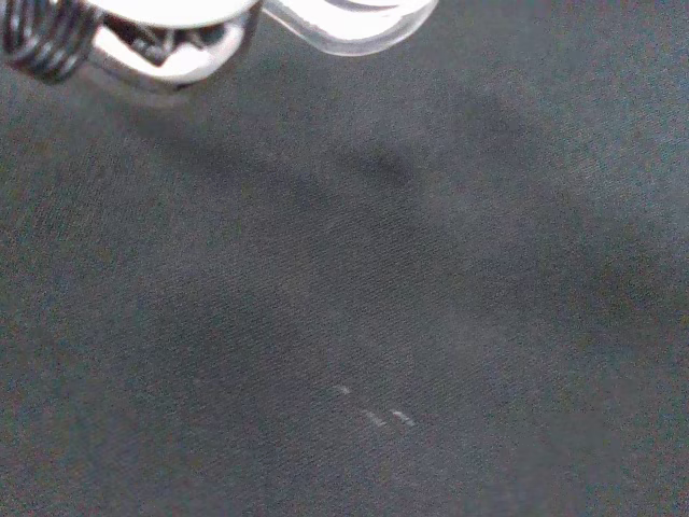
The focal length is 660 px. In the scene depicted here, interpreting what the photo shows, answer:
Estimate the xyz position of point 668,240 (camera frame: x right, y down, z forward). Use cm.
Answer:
(9.0, -0.5, 18.6)

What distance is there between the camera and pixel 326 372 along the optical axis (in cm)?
14.6

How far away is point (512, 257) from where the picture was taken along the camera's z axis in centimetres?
17.1

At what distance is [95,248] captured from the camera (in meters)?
0.145

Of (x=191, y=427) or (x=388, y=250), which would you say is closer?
(x=191, y=427)

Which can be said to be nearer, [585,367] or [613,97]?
[585,367]

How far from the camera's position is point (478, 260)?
0.168 m

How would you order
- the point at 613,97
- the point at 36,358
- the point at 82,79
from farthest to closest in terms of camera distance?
the point at 613,97
the point at 82,79
the point at 36,358

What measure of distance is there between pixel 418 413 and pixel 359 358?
1.8 centimetres

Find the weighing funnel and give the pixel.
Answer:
(350, 24)

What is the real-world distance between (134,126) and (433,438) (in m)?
0.101

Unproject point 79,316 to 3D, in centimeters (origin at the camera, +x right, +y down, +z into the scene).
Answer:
(-5.6, 1.2, 13.8)

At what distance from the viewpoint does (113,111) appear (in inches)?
6.30

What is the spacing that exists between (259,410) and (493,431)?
0.174ft

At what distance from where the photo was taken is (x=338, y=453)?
13.9 cm

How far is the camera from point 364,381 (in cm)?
14.7

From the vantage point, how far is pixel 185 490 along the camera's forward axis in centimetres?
12.9

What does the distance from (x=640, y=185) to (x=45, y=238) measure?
0.520ft
